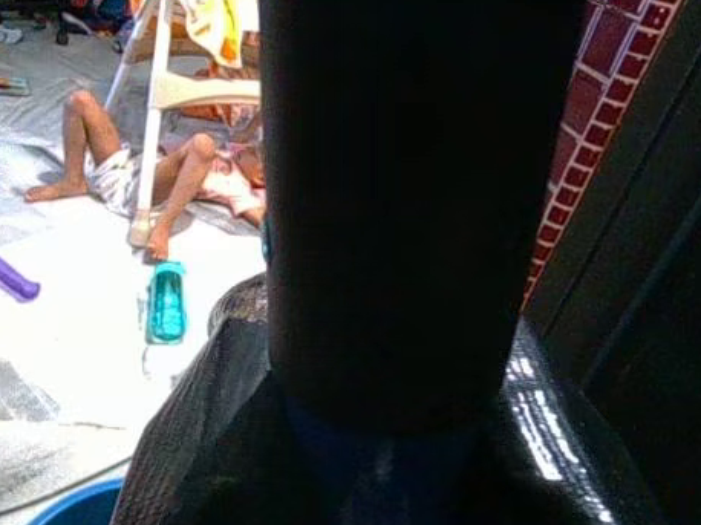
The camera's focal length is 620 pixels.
[request] Taking depth into account, what's the distance between the spot at pixel (143,325) and the spot at pixel (683,225) in feet? Number only.
[reply] 3.1
[request] Find the depth of the spot at pixel (110,286). Measure in feet. Number only.
[reply] 4.2
[request] How far away does the spot at pixel (143,325) sit from the point where this was shot in feet? Number only.
[reply] 3.9
[request] Who's farther from the camera here, the spot at pixel (120,329) or the spot at pixel (683,225)?
[reply] spot at pixel (120,329)
[request] i need the depth for the spot at pixel (172,0)
Measure in feet. Number only.
[reply] 4.5
[request] Depth reading at the spot at pixel (9,343) in feet? Number only.
[reply] 3.5
